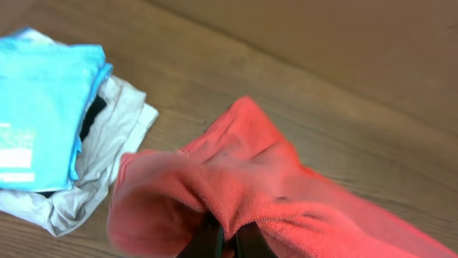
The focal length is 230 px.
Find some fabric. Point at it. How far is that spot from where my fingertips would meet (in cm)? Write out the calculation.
Where the fingertips would meet: pixel (227, 212), depth: about 9.5 cm
Fabric: pixel (53, 74), depth: about 33.7 cm
Forward = object depth - fingertip depth = 33.7 - 9.5 = 24.2 cm
Right of the fingertips: about -25.7 cm
Down from the fingertips: about -11.4 cm
Distance = sqrt(forward^2 + right^2 + down^2) = sqrt(24.2^2 + (-25.7)^2 + (-11.4)^2) = 37.1 cm
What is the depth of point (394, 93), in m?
0.60
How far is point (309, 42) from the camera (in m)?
0.55
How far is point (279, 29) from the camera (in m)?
0.55
